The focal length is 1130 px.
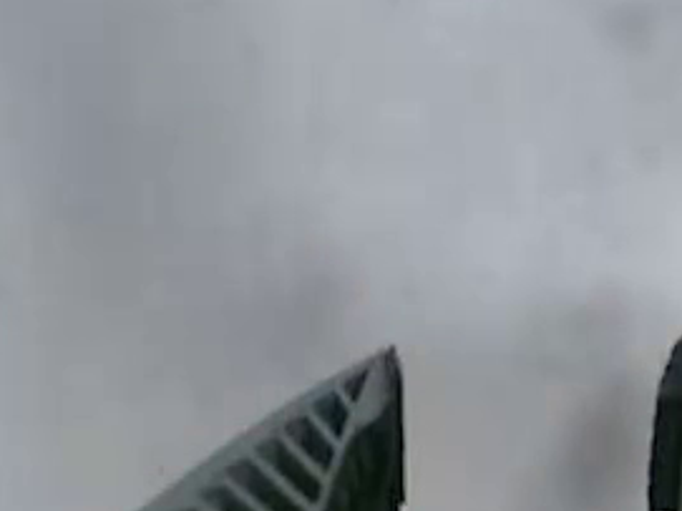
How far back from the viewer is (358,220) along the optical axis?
0.601 ft

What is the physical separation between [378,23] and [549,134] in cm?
3.4

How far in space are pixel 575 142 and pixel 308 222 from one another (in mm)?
47

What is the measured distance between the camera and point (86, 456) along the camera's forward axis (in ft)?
0.663

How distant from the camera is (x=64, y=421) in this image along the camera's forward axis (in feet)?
0.672

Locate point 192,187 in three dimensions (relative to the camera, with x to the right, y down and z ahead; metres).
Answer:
(-0.025, -0.012, 0.195)

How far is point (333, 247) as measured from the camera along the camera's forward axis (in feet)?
0.612

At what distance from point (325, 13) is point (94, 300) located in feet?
0.210

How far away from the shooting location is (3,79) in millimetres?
209

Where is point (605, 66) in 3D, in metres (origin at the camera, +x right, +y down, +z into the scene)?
(0.039, -0.028, 0.165)

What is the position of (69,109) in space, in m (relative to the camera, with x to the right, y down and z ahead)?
(-0.047, -0.026, 0.204)

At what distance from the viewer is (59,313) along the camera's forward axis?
0.205 meters

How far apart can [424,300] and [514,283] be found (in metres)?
0.015

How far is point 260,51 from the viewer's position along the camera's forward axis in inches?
7.46

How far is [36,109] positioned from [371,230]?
0.067 m

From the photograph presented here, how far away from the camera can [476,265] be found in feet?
0.570

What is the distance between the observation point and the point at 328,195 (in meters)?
0.185
